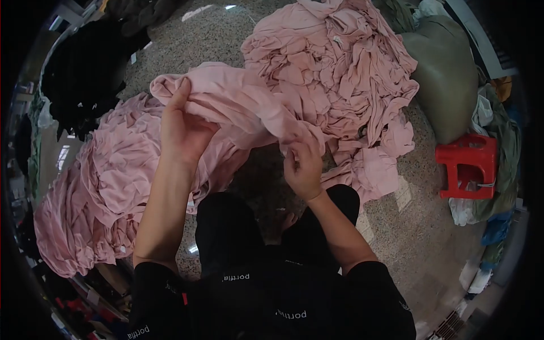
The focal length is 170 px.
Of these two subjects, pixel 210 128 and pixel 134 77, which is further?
pixel 134 77

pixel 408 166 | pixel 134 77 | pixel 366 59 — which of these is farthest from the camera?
pixel 408 166

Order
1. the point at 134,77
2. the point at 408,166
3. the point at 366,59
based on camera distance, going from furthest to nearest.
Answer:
the point at 408,166 > the point at 134,77 > the point at 366,59

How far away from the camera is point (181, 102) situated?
0.666ft

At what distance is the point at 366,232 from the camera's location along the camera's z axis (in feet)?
2.52

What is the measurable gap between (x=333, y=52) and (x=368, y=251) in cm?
61.8

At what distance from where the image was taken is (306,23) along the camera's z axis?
44.3 centimetres

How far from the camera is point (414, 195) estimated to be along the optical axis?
78.8 cm

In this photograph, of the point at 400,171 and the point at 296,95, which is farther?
the point at 400,171

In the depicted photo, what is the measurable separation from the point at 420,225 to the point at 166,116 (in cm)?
144.8

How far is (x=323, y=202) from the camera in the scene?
332 millimetres

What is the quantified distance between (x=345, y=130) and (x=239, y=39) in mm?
652

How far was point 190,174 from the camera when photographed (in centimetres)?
22.5

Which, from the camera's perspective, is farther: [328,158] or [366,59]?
[328,158]

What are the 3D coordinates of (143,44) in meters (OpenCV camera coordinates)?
(-0.744, -0.726, 0.635)

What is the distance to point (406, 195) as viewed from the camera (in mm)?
781

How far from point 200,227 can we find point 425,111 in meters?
1.35

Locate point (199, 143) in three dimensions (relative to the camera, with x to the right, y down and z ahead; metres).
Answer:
(-0.094, -0.032, 0.224)

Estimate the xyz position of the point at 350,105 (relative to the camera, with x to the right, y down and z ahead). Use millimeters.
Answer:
(317, -237, 596)

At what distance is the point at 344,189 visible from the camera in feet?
1.52

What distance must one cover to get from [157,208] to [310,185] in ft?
0.87

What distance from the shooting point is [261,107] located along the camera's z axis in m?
0.24

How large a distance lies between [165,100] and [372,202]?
2.990ft
